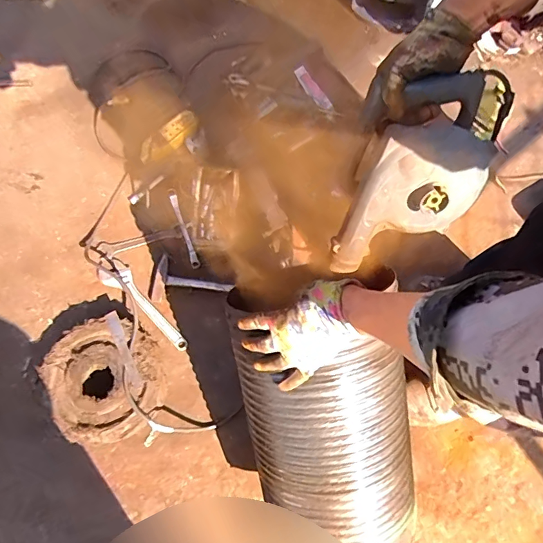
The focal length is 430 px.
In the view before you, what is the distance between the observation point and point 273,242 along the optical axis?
43.79 inches

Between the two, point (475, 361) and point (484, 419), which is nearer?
point (475, 361)

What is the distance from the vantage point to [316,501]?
644mm

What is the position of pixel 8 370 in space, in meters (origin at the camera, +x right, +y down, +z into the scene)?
(-0.610, 0.232, 0.983)

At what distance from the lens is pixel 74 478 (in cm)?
93.5

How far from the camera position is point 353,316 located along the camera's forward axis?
47.4 centimetres

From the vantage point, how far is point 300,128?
1.168 meters

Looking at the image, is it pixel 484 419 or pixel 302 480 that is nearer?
pixel 484 419

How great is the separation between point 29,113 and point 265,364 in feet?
3.531

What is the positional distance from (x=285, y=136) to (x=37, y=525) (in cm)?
107.1

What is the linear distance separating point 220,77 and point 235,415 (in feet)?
2.907

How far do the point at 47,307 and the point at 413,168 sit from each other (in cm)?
90.5

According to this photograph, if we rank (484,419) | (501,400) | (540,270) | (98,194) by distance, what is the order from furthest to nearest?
(98,194) > (540,270) > (484,419) > (501,400)

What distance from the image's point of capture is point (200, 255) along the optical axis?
1071 mm

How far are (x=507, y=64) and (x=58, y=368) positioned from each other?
4.681 feet

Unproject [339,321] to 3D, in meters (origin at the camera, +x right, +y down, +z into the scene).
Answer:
(0.079, 0.060, 0.506)

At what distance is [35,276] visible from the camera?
3.554 ft

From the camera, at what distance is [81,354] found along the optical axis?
921 millimetres

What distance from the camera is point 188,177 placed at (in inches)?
46.40

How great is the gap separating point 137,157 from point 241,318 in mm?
760

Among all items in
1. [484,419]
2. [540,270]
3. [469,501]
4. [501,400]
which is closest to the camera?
[501,400]

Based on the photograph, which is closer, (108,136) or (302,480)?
(302,480)

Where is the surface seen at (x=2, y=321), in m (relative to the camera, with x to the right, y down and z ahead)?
(-0.653, 0.123, 1.036)
